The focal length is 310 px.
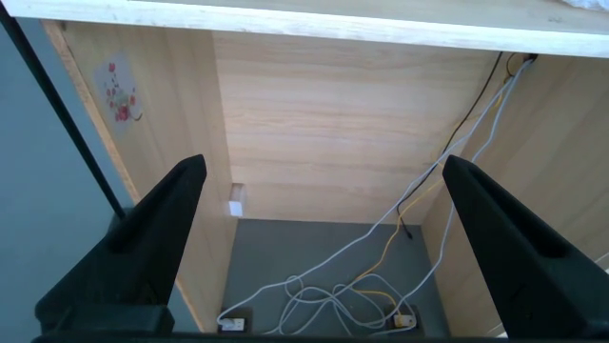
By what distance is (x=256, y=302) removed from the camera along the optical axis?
106.3cm

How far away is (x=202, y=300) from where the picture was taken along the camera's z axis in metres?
0.791

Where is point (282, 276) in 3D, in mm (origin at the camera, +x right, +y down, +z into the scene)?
(-82, 350, 1121)

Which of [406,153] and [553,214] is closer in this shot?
[553,214]

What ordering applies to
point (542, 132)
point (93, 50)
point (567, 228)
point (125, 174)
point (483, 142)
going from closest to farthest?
point (93, 50) → point (125, 174) → point (567, 228) → point (542, 132) → point (483, 142)

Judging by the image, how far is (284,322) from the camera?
1031mm

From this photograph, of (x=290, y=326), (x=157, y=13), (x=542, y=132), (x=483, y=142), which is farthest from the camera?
(x=290, y=326)

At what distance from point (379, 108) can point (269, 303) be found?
71.1cm

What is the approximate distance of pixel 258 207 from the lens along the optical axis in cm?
121.0

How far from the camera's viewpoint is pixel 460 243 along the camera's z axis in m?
1.021

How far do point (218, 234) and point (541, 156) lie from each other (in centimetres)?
83.3

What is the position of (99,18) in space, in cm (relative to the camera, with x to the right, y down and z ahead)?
(-15.6, -11.9, 24.4)

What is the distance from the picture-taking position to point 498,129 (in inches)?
34.08

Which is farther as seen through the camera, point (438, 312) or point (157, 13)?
point (438, 312)

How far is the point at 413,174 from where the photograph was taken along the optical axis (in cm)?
109.6

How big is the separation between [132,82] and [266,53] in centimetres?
44.7

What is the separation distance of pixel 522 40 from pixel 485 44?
27 mm

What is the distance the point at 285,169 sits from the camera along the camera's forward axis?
1.067 metres

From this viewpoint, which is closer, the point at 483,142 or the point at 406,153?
the point at 483,142

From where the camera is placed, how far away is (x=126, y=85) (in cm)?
38.3

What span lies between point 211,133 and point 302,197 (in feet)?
1.546

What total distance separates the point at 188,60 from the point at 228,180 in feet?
1.602

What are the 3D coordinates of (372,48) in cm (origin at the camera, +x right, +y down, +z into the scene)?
(16.3, -31.3, 78.6)
